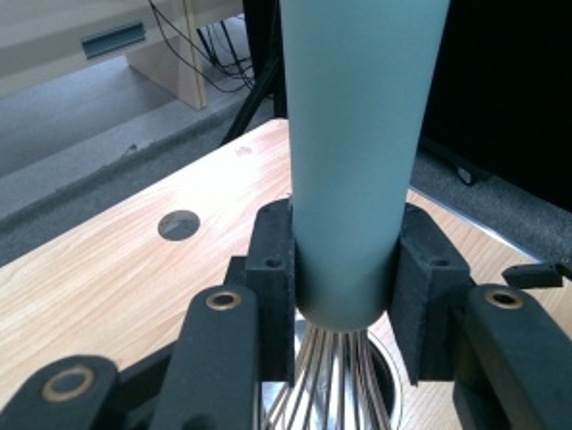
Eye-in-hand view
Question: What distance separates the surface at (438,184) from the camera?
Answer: About 141.3 centimetres.

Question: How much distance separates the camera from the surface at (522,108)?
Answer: 109.9 centimetres or so.

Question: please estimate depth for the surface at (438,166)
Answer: 146.8 centimetres from the camera.

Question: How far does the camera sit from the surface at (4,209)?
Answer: Around 133.3 centimetres.

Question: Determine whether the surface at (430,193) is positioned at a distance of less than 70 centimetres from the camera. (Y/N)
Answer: N

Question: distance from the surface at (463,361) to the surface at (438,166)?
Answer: The distance is about 149.8 centimetres.

